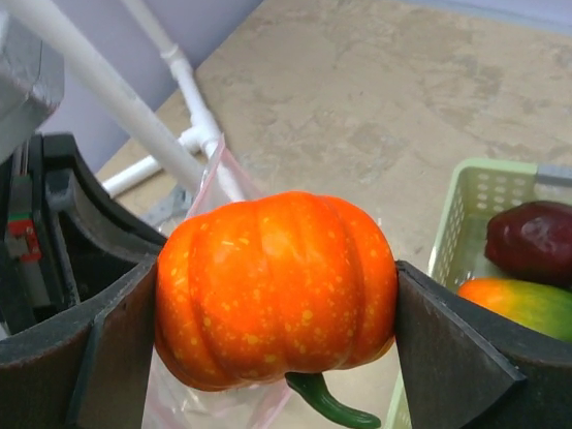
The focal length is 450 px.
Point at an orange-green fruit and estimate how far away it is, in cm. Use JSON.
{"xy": [552, 310], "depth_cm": 33.8}
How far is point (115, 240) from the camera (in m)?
0.205
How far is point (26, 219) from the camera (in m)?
0.163
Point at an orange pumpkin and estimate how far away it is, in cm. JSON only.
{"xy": [276, 284], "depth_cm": 11.2}
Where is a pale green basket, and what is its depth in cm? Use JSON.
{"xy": [495, 185], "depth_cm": 40.3}
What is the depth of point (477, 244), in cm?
44.0
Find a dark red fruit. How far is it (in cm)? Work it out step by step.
Pixel: (543, 235)
Edges: (536, 281), (549, 202)
Apparent size = sqrt((549 - 536)^2 + (281 - 202)^2) = 80 px
Real size: about 6.7 cm
Distance = focal length * real size / apparent size = 450 * 6.7 / 80 = 37.7 cm
